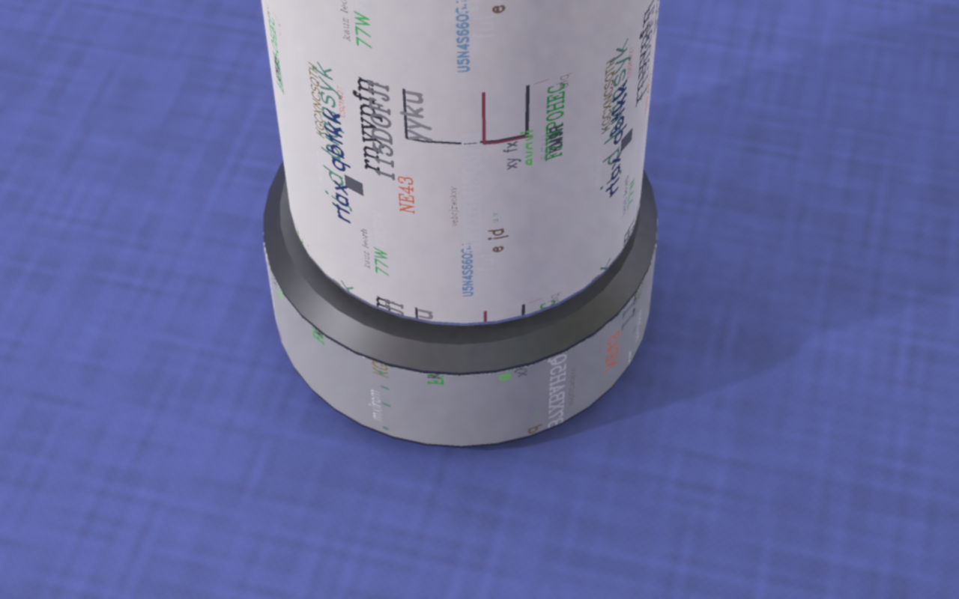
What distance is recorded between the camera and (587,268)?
0.35 m

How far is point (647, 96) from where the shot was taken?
0.34 meters

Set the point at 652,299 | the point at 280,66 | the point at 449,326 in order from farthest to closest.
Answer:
1. the point at 652,299
2. the point at 449,326
3. the point at 280,66

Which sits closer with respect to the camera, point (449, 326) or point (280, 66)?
point (280, 66)

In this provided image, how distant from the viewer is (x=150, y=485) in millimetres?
370

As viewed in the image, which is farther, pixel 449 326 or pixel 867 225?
pixel 867 225

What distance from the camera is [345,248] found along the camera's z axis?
1.118ft

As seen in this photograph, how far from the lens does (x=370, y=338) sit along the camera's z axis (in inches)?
13.87

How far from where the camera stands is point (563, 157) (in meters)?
0.32

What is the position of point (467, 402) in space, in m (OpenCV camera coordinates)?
(-0.002, 0.021, 0.358)

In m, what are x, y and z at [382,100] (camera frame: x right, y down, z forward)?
(-0.017, -0.034, 0.302)

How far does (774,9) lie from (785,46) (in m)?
0.01

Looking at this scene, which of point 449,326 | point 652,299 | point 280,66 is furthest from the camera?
point 652,299

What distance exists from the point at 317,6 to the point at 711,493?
0.14 meters

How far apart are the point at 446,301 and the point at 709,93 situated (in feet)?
0.43

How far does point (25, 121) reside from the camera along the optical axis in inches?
17.26

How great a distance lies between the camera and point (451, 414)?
36.1cm

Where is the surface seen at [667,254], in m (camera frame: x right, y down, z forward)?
(0.044, -0.011, 0.410)

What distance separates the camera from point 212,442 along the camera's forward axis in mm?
377

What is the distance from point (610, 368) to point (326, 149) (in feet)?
0.29

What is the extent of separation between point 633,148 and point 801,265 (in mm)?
86

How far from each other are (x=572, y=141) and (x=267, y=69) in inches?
6.12

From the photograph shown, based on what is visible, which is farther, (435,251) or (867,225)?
(867,225)
